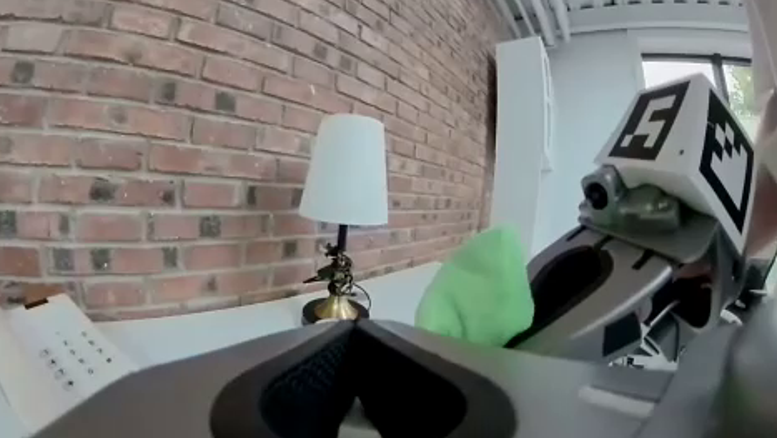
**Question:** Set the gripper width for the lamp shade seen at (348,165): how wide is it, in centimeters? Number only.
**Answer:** 12.6

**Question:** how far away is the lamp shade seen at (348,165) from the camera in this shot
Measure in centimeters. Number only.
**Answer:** 39.0

